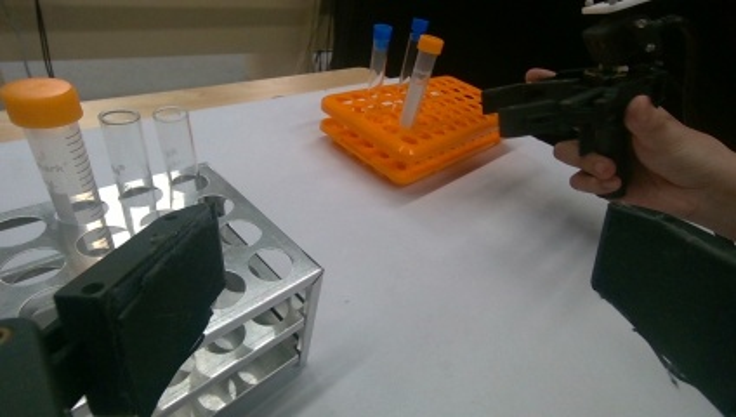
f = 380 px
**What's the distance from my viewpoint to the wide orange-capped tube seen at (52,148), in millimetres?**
135 millimetres

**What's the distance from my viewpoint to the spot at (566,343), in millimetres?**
255 millimetres

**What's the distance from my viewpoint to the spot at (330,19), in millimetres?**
1823 millimetres

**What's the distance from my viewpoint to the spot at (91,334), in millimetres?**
55 millimetres

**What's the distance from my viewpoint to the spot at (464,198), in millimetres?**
378 millimetres

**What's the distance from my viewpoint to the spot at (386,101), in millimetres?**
413 millimetres

